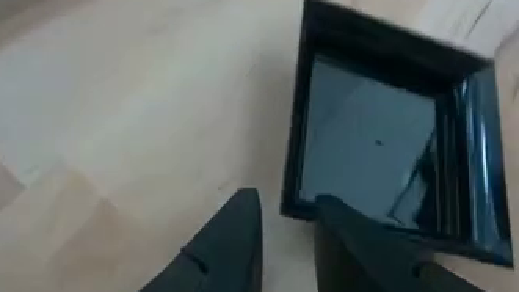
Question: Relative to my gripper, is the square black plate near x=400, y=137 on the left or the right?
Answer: Right.

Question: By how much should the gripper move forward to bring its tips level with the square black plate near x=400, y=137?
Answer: Approx. 1.4 inches.

